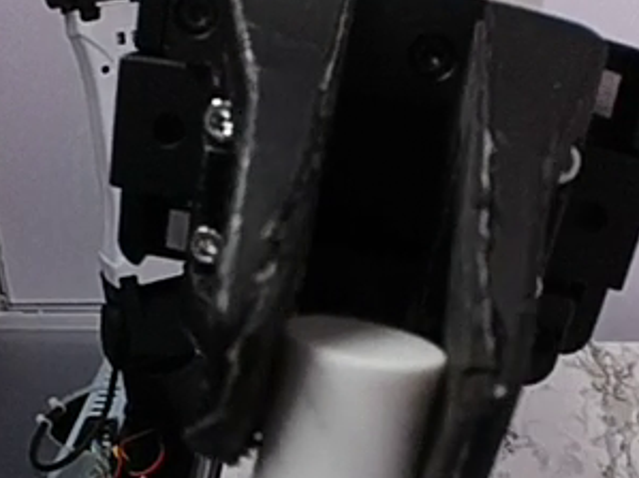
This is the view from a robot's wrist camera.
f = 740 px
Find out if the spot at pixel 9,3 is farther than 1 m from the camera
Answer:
Nope.
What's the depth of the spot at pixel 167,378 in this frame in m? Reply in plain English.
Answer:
It's 0.545 m away.
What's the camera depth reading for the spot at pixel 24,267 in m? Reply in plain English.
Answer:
Depth: 0.789 m.
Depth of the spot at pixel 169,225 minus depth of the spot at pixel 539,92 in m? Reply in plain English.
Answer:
Close to 0.057 m.
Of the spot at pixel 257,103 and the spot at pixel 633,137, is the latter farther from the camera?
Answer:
Yep.
